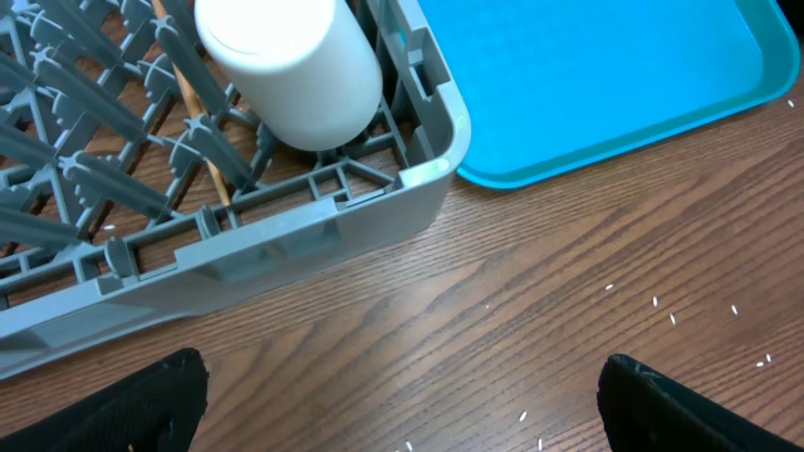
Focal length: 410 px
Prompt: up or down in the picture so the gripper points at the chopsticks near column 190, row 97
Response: up

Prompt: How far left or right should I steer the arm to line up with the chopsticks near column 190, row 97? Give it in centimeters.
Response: left by 12.7 cm

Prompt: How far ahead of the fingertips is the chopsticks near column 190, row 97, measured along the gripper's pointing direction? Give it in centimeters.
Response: about 18.1 cm

